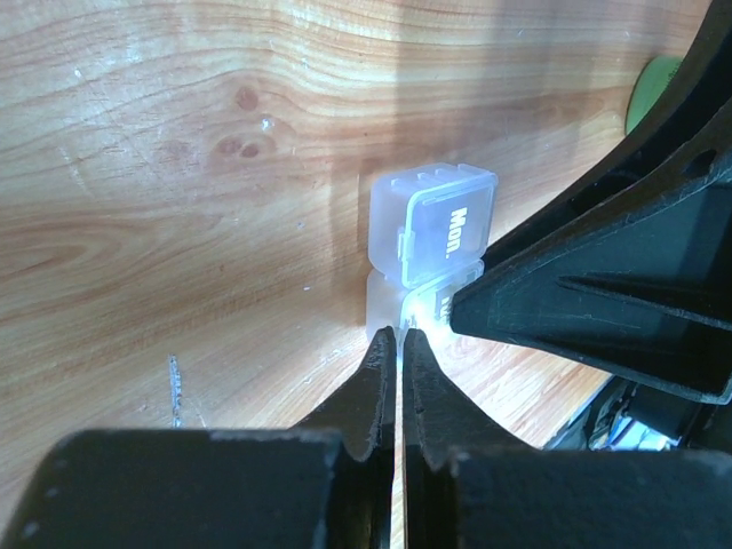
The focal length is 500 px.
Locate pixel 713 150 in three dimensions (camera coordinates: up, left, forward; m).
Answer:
(0.029, -0.081, 0.109)

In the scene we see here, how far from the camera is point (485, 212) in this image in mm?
151

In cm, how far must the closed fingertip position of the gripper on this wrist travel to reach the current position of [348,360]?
2.9

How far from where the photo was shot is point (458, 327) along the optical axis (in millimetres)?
155

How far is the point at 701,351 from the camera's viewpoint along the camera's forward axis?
0.442 ft

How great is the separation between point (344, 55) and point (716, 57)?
100 mm

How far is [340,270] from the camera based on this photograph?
0.151m

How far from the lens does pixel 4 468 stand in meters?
0.105

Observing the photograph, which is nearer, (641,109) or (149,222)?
(149,222)

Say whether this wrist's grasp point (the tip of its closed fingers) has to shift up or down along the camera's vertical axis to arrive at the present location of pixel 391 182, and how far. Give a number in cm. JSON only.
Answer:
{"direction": "up", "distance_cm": 4.4}

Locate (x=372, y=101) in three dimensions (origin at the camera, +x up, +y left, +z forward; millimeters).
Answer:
(47, -2, 134)

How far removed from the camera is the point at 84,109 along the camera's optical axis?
0.296 feet

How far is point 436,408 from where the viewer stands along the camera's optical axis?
0.086 metres

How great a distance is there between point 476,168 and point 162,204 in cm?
9.0

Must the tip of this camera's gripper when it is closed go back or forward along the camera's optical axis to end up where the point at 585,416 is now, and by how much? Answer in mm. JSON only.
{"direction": "forward", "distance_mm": 306}

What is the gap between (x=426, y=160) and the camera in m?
0.159

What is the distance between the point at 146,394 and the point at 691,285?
5.68 inches

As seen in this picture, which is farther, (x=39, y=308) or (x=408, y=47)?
(x=408, y=47)

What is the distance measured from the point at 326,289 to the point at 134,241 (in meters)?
0.058

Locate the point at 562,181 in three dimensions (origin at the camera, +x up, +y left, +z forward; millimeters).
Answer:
(46, -96, 235)

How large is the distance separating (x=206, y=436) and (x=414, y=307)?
0.371 feet

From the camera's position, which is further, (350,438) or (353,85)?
(353,85)

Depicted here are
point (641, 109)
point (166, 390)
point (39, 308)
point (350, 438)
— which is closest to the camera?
point (350, 438)

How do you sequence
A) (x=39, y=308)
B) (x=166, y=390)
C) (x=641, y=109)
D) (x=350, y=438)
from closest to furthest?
(x=350, y=438)
(x=39, y=308)
(x=166, y=390)
(x=641, y=109)

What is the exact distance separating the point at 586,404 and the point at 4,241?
45.5 centimetres

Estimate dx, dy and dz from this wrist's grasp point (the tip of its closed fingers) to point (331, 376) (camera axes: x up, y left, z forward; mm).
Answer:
(-15, 21, 18)

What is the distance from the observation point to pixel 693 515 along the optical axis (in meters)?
0.030
